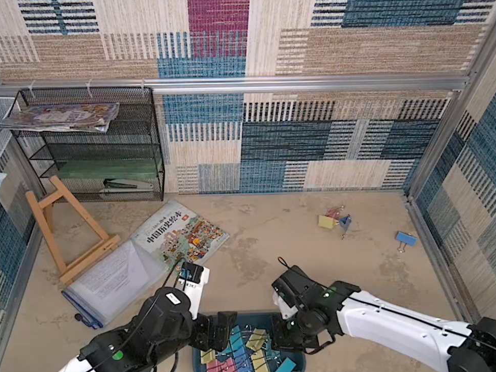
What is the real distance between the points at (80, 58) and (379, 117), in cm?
79.2
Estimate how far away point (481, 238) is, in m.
0.967
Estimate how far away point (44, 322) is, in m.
0.961
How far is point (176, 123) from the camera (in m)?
1.065
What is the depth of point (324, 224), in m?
1.123
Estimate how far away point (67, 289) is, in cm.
100.6
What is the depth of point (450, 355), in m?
0.465
